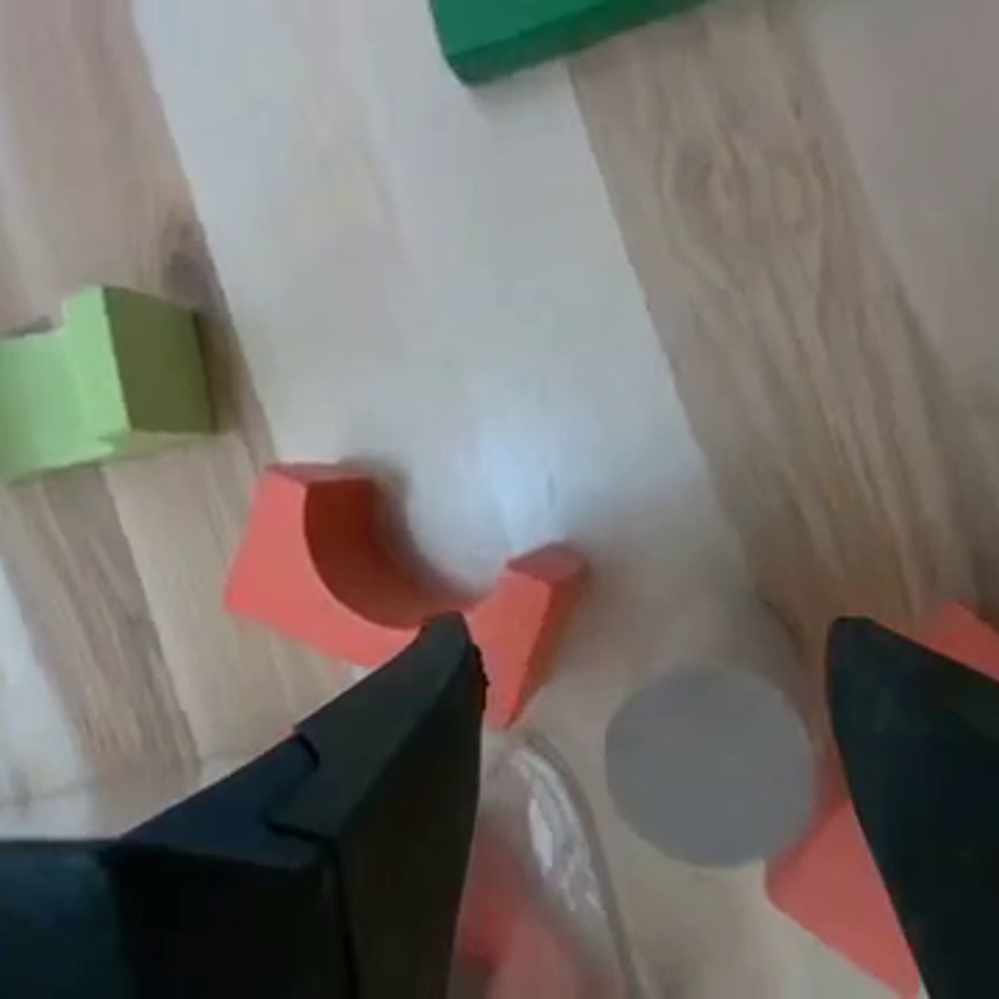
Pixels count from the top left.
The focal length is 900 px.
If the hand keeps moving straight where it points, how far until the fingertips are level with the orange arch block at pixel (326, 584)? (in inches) About 1.8 in.
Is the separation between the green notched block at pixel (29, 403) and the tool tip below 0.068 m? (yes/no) No.
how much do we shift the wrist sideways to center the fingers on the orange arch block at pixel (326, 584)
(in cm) Left 5.3 cm.
